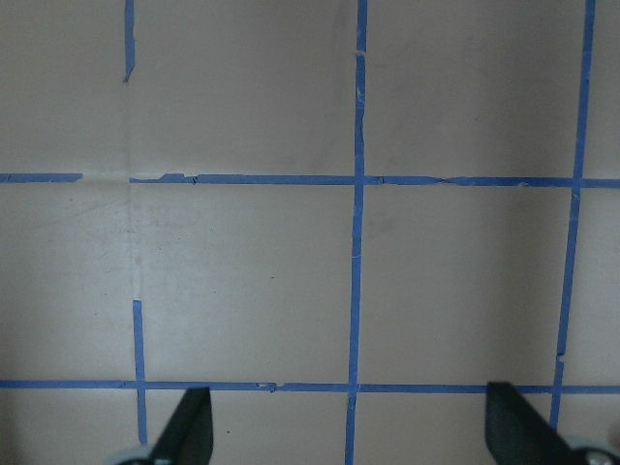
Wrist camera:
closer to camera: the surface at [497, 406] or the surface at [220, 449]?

surface at [497, 406]

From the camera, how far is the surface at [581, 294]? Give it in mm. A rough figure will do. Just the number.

508

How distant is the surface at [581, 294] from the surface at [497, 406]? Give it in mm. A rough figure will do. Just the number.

449

